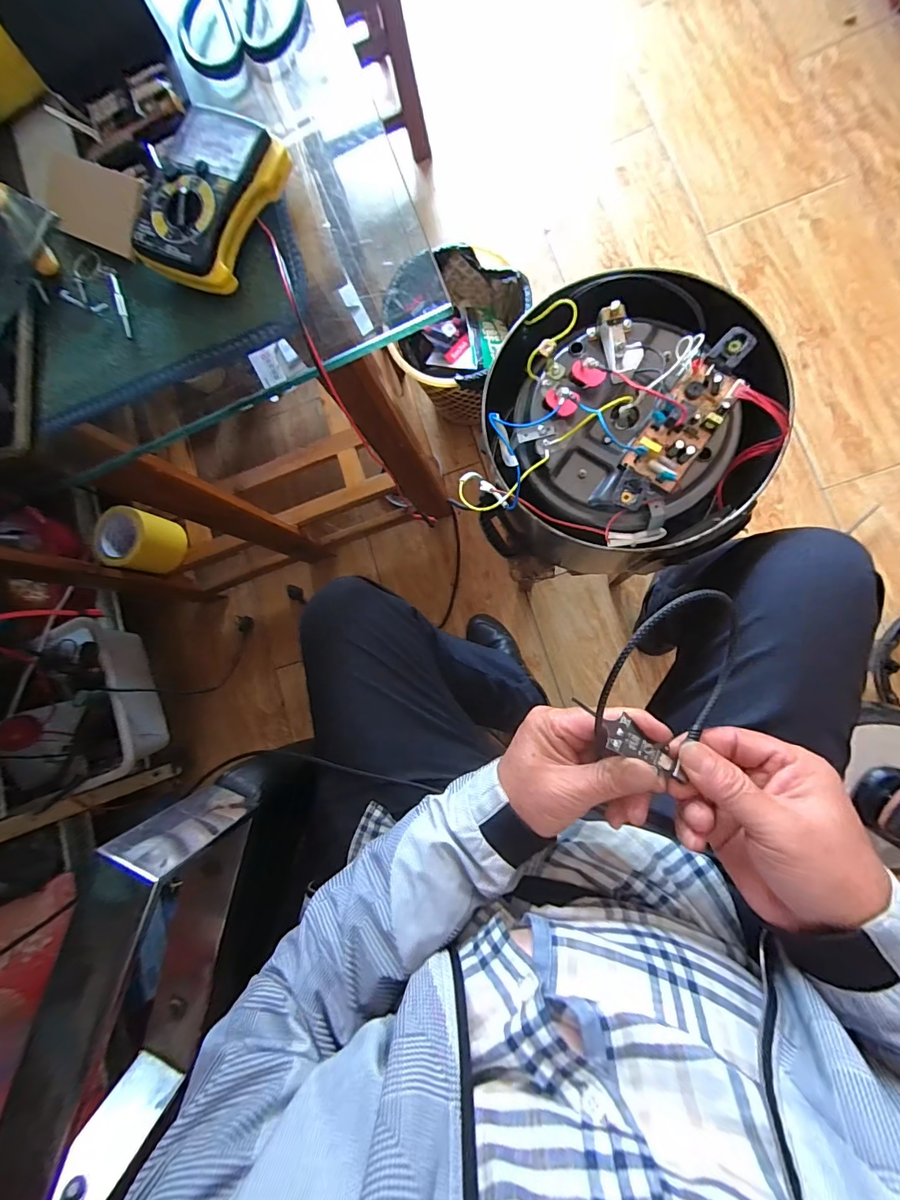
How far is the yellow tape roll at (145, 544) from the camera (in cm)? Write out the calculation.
Edge pixels: (93, 531), (188, 549)
True span ≈ 18.2 cm
Apparent span = √((188 - 93)² + (549 - 531)²) = 97 px
Focal length ≈ 440 px
Depth = focal length × true span / apparent span = 440 × 18.2 / 97 = 82.6 cm
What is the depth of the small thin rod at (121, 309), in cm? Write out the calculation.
Edge pixels: (112, 271), (129, 340)
True span ≈ 5.5 cm
Apparent span = √((129 - 112)² + (340 - 271)²) = 71 px
Depth = focal length × true span / apparent span = 440 × 5.5 / 71 = 34.1 cm
